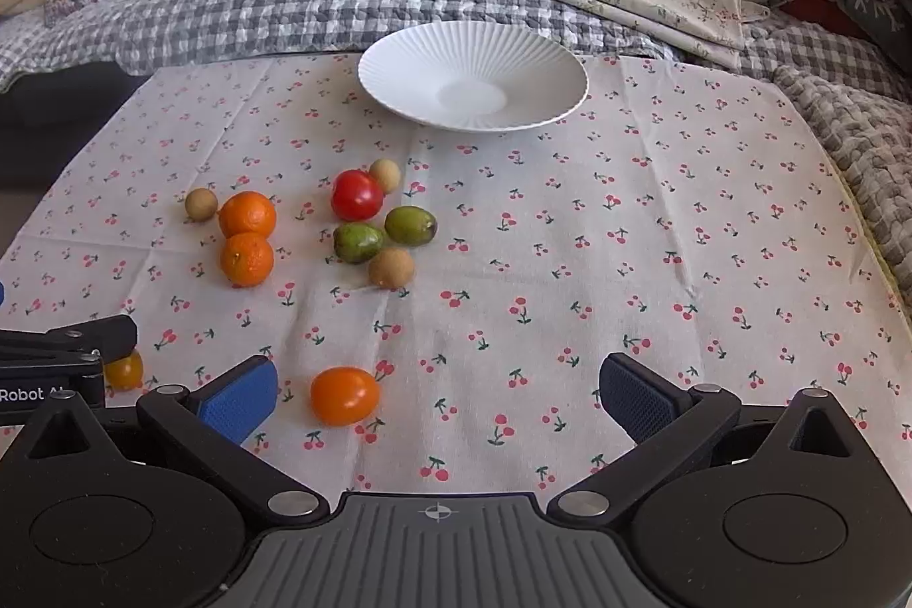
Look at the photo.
**Question:** With the small tan round fruit at pixel (392, 271) as the destination, does the white ribbed ceramic plate at pixel (462, 76) travel closer to the camera or farther from the camera?
Options: farther | closer
**Answer:** closer

**Question:** Is the small tan round fruit at pixel (392, 271) narrow enough to fit between fingers that open to 2 inches?
Options: No | Yes
**Answer:** Yes

**Question:** Looking from the white ribbed ceramic plate at pixel (462, 76) in the image, is the red tomato at pixel (356, 192) up or down?
Options: up | down
**Answer:** down

**Question:** With the camera as the reference point, is the orange tomato at pixel (344, 396) farther or closer than the white ribbed ceramic plate at pixel (462, 76)?
Options: farther | closer
**Answer:** closer

**Question:** As the camera sees it, how much left or right, up or down, and forward or back does the small tan round fruit at pixel (392, 271) need to travel to get to the red tomato at pixel (356, 192)?
Options: right 1 inch; down 2 inches; forward 2 inches | left 1 inch; up 2 inches; forward 2 inches | right 1 inch; up 2 inches; forward 2 inches | left 1 inch; down 2 inches; forward 2 inches
**Answer:** left 1 inch; up 2 inches; forward 2 inches

**Question:** The orange tomato at pixel (344, 396) remains still. In the picture, must the red tomato at pixel (356, 192) travel down or up to get to it?
Options: up | down
**Answer:** down

